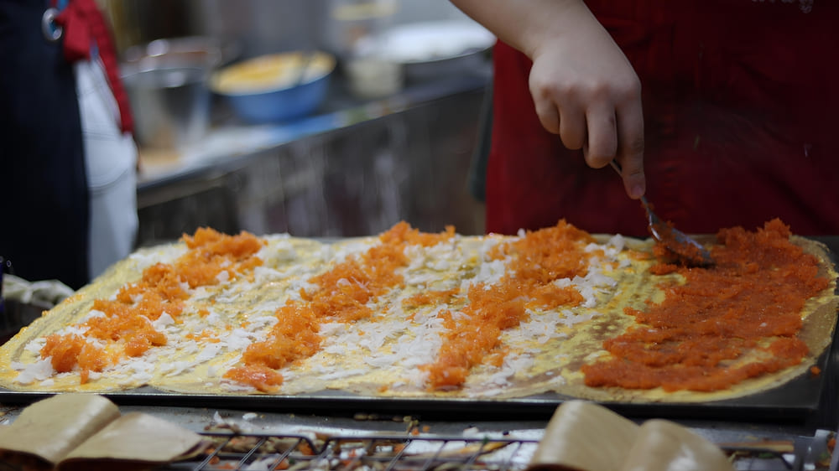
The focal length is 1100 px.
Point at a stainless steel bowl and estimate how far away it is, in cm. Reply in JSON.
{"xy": [170, 90], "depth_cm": 155.6}
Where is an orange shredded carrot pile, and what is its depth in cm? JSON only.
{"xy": [718, 318], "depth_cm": 96.3}
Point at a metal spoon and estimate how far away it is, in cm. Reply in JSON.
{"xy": [672, 235], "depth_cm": 104.1}
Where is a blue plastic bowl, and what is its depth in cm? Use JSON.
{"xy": [281, 95], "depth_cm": 165.0}
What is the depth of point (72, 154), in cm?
126.3
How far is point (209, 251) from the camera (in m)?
1.106
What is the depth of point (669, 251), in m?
1.042
